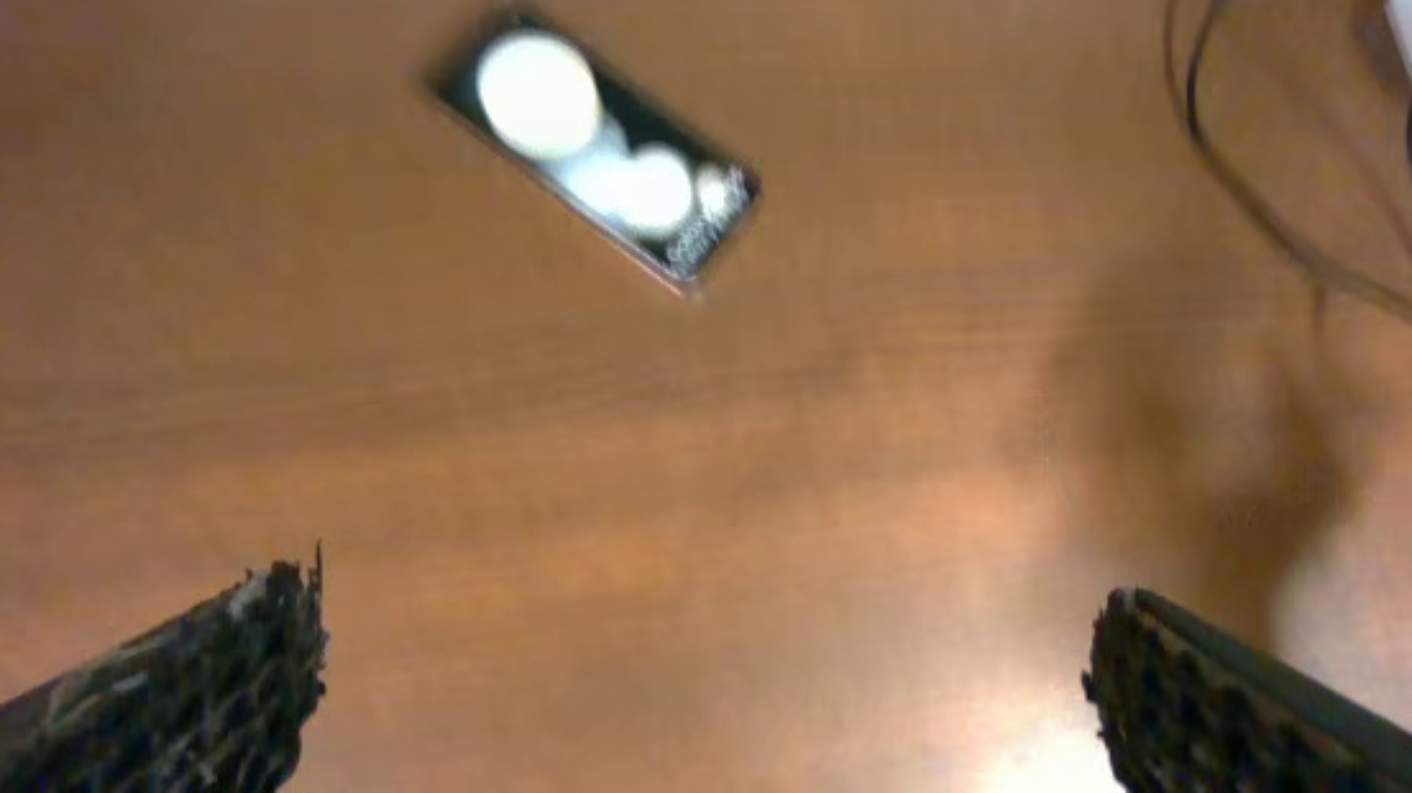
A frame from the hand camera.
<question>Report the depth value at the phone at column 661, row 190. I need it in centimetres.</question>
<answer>42.0 cm</answer>
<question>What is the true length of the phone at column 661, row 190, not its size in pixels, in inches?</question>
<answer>6.5 in</answer>
